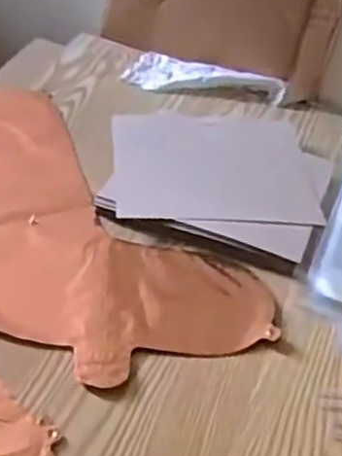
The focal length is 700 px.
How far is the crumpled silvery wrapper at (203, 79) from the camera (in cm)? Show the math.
Opposite edges: (127, 67), (284, 98)
Actual span ≈ 18.6 cm
Apparent span = sqrt((284 - 127)^2 + (98 - 67)^2) = 160 px
Distance from the camera = focal length * actual span / apparent span = 700 * 18.6 / 160 = 81.4 cm
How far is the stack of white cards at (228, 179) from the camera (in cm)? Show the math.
Opposite edges: (111, 143), (323, 199)
Actual span ≈ 21.2 cm
Apparent span = sqrt((323 - 111)^2 + (199 - 143)^2) = 219 px
Distance from the camera = focal length * actual span / apparent span = 700 * 21.2 / 219 = 67.8 cm
